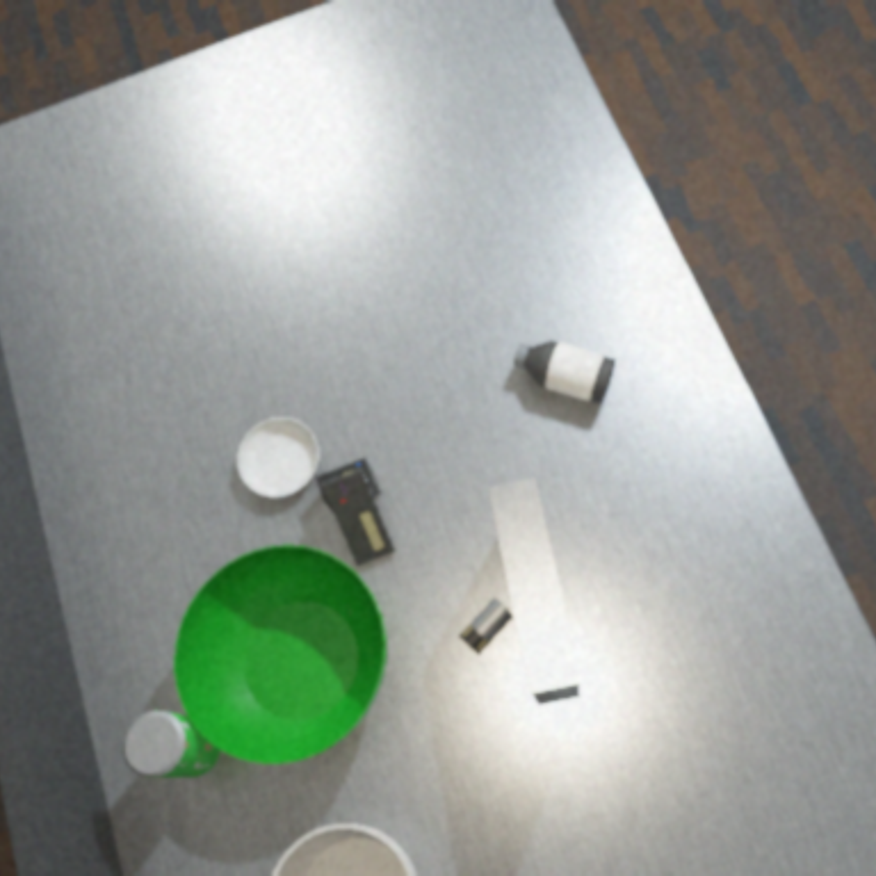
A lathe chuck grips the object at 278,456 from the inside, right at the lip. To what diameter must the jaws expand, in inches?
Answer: 3.8
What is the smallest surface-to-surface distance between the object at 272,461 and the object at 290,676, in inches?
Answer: 3.6
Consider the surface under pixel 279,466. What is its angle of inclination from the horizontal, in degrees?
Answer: 0
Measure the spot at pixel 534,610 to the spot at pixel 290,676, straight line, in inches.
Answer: 13.4
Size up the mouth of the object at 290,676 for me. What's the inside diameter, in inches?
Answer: 9.0
